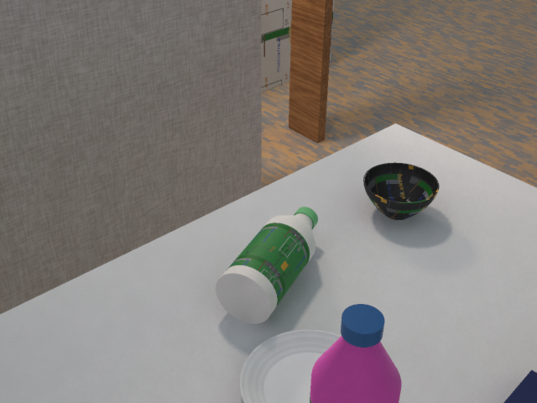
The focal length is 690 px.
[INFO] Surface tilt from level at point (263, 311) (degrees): 90°
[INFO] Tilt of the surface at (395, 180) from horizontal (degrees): 57°
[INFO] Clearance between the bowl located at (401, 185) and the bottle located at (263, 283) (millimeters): 82 mm
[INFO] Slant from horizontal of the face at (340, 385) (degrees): 63°
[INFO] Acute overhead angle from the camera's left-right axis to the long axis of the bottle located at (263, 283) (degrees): 63°
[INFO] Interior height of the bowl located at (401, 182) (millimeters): 41 mm
